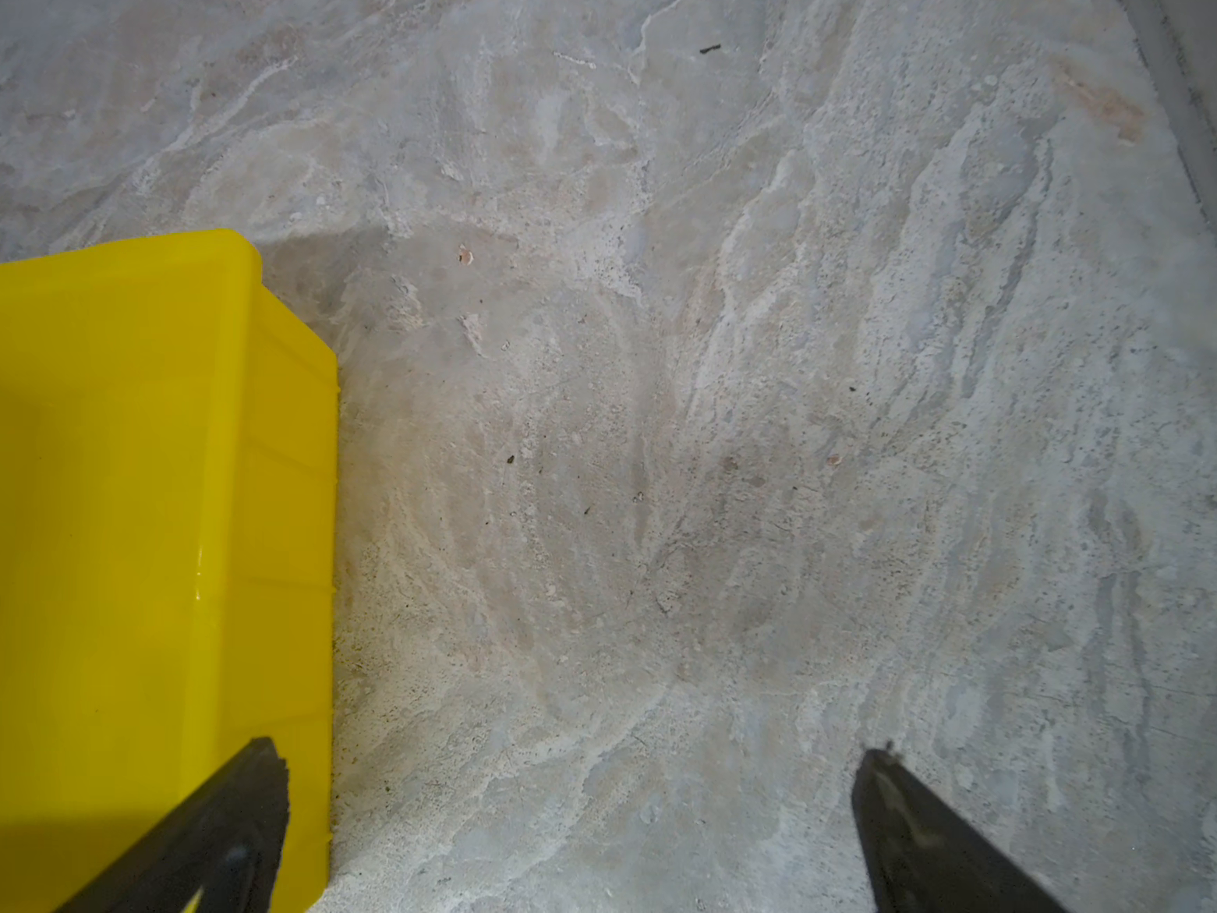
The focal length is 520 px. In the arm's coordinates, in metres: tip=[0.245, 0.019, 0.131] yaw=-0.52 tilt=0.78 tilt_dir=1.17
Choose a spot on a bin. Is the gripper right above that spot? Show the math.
Bin: pixel (68, 504)
Going straight down, the gripper lands at: (623, 700)
Offset right in the image ≈ -0.265 m
Offset up in the image ≈ 0.081 m
Image right, in the arm's axes = (cos(yaw), sin(yaw)) = (cos(-0.52), sin(-0.52)) = (0.868, -0.497)
Image up, in the arm's axes = (-sin(yaw), cos(yaw)) = (0.497, 0.868)
Move = offset right × image right + offset up × image up = -0.265 × (0.868, -0.497) + 0.081 × (0.497, 0.868) = (-0.190, 0.202) m
New position = tip + move = (0.245, 0.019) + (-0.190, 0.202) = (0.055, 0.221) m
Length of the move = √((-0.190)² + 0.202²) = 0.277 m
Lined up (within 0.02 m)? 0.277 ≥ 0.02, so no
